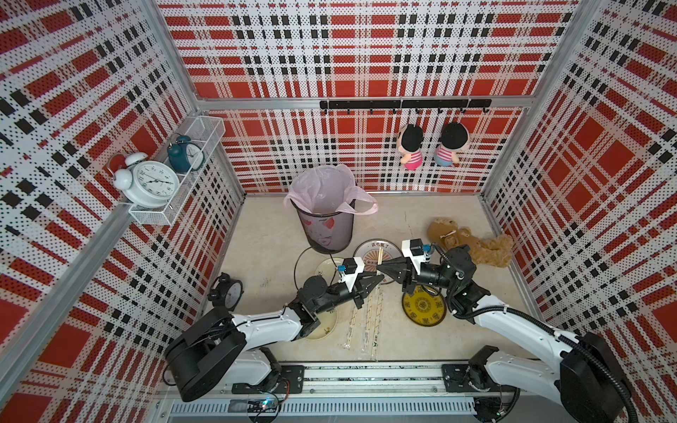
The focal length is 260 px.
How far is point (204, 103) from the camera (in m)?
0.90
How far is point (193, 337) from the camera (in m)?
0.45
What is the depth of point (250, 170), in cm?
117.6
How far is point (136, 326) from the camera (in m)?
0.67
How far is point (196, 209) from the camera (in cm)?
94.6
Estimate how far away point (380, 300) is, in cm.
90.4
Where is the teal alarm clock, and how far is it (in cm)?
(184, 156), 72.5 cm
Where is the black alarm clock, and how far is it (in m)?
(225, 292), 0.825 m
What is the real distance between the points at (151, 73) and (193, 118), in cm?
16.7
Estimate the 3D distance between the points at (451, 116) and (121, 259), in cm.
112.0
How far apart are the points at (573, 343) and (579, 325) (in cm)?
46.0
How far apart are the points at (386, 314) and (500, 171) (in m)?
0.79
